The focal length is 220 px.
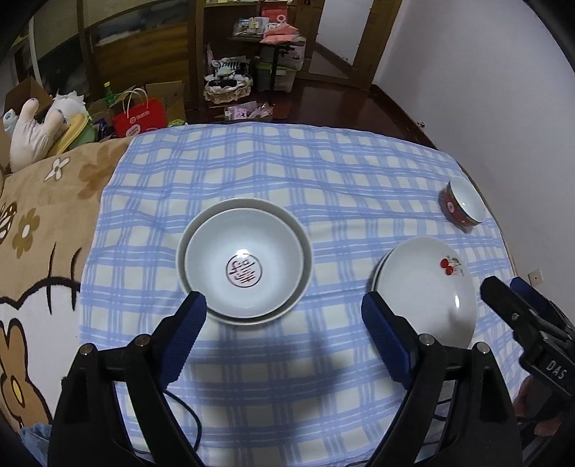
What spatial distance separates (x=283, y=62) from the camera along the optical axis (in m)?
1.114

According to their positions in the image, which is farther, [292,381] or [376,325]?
[292,381]

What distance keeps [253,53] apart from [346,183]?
1.369 metres

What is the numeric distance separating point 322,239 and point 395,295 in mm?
122

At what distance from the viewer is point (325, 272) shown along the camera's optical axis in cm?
26.6

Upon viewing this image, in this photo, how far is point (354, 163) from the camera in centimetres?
38.6

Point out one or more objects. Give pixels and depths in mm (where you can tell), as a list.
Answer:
- checked cloth [288,172]: 337 mm
- soft flowered blanket [40,201]

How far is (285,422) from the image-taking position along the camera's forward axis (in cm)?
17.6

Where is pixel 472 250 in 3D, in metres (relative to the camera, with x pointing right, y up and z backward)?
(0.362, -0.032, -0.312)

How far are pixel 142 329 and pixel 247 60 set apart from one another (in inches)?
60.20

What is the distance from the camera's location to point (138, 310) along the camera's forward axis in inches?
8.20

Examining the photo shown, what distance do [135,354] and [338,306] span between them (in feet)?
0.752

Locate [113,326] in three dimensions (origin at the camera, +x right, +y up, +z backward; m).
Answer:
(-0.207, -0.112, -0.192)

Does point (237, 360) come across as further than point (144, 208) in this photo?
No

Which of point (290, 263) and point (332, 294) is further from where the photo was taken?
point (332, 294)

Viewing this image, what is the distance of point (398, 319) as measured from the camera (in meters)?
0.081

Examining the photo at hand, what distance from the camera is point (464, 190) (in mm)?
347

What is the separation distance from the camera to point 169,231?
0.890 ft
